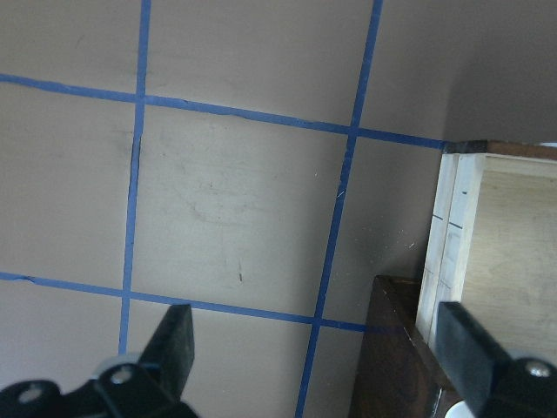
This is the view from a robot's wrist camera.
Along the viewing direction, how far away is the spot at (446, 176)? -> roughly 35.2 centimetres
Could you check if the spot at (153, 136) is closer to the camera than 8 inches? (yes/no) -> no
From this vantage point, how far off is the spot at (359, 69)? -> roughly 44.1 centimetres
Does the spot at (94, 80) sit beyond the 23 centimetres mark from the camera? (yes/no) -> yes
